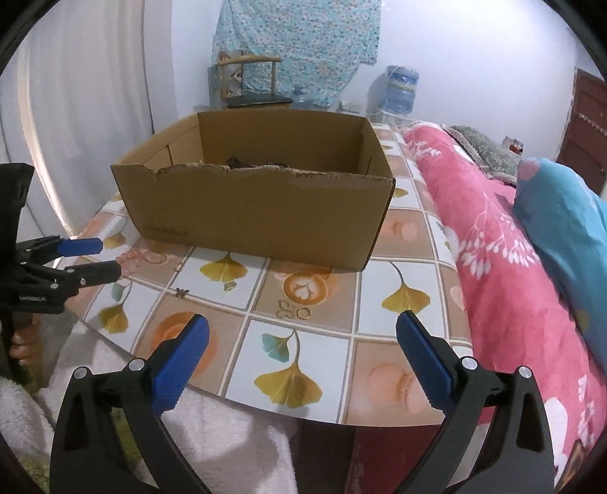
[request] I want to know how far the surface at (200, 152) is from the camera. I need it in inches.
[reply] 14.9 in.
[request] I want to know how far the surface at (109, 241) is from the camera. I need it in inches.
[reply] 10.3 in.
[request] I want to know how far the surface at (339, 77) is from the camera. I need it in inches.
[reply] 56.7 in.
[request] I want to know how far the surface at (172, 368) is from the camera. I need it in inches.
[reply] 2.7 in.
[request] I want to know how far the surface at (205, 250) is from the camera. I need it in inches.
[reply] 10.2 in.
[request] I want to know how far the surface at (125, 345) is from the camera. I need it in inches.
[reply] 6.6 in.
